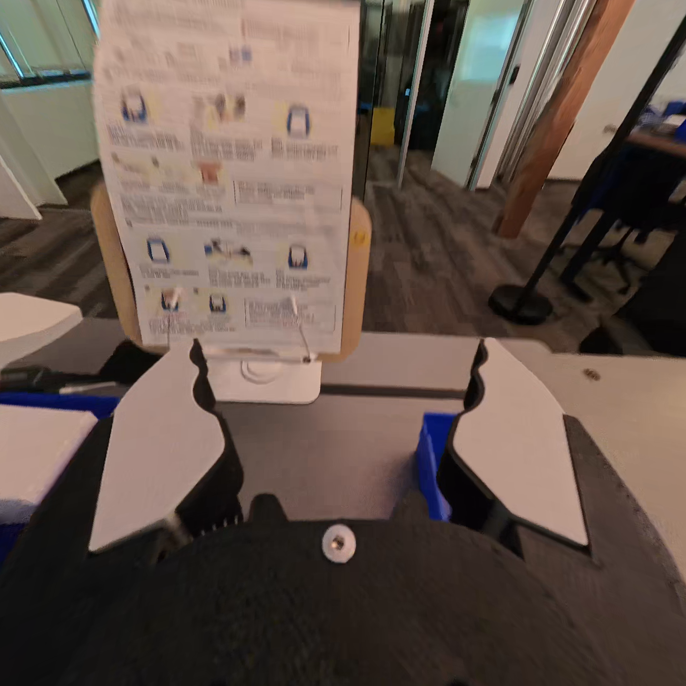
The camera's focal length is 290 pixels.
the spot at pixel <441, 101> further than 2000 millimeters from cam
Yep.
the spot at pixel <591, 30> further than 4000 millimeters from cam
Nope.
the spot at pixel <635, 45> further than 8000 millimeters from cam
Nope.
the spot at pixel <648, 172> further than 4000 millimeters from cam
Nope.
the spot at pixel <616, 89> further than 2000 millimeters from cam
Yep.
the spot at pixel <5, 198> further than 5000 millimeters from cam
Nope.
